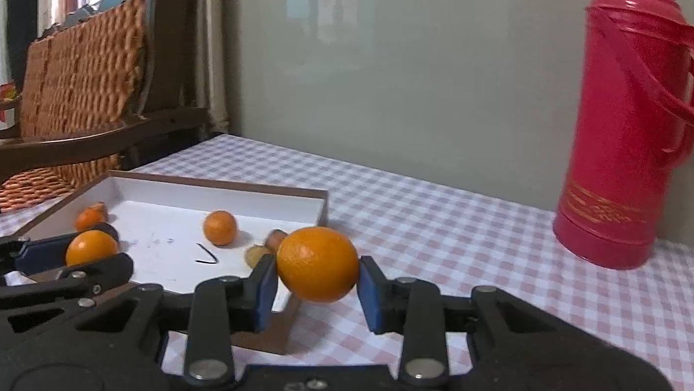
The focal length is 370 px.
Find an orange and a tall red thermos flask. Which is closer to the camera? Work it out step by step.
Orange: at (317, 259), depth: about 13.4 cm
Tall red thermos flask: at (627, 108), depth: about 27.9 cm
Comparison: 13.4 < 27.9
Answer: orange
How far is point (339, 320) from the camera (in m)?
0.296
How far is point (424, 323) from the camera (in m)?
0.074
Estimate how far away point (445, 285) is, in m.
0.333
